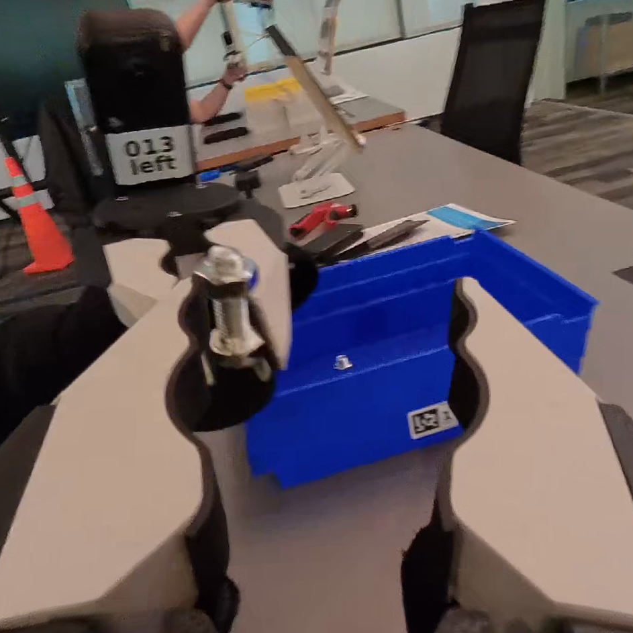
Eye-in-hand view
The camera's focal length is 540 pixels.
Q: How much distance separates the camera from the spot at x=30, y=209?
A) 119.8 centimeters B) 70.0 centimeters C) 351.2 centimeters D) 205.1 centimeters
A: C) 351.2 centimeters
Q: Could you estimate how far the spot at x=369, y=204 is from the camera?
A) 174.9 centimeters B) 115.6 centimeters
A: B) 115.6 centimeters
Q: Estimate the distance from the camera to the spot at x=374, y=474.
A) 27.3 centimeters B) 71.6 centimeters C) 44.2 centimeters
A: C) 44.2 centimeters
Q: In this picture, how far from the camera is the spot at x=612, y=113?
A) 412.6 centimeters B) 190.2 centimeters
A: A) 412.6 centimeters
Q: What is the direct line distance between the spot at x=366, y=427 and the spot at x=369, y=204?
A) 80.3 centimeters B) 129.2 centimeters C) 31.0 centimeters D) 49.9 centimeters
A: A) 80.3 centimeters
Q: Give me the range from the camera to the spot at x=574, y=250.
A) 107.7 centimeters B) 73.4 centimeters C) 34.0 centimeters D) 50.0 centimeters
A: B) 73.4 centimeters
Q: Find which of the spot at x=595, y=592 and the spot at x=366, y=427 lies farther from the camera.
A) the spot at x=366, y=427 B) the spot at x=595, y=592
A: A) the spot at x=366, y=427
